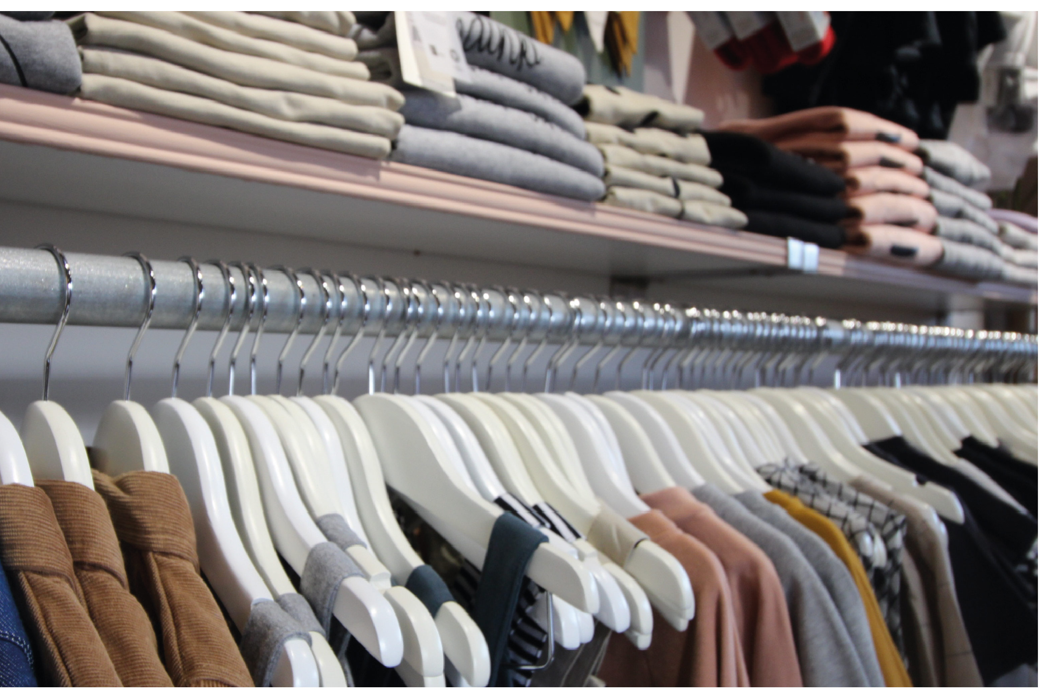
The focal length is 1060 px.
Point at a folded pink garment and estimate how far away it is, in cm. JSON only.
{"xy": [828, 126], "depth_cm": 132.8}
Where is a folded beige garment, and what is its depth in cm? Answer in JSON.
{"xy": [231, 62], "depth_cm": 76.8}
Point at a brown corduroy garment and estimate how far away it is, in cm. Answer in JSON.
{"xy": [171, 579], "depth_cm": 59.7}
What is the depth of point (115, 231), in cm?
103.6
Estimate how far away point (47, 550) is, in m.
0.57
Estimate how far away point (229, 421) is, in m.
0.71
